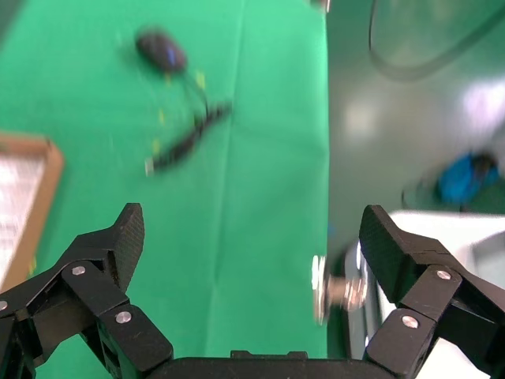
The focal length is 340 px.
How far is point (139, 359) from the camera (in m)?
0.074
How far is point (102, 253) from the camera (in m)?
0.116
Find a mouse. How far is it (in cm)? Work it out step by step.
Location: (160, 49)
Endpoints: (143, 33), (181, 71)
Size in the image = √((181 - 143)² + (71 - 33)²) = 54 px
Physical size ≈ 9.3 cm
Depth = focal length · physical size / size in the image = 340 · 9.3 / 54 = 58.6 cm
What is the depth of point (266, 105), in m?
0.574
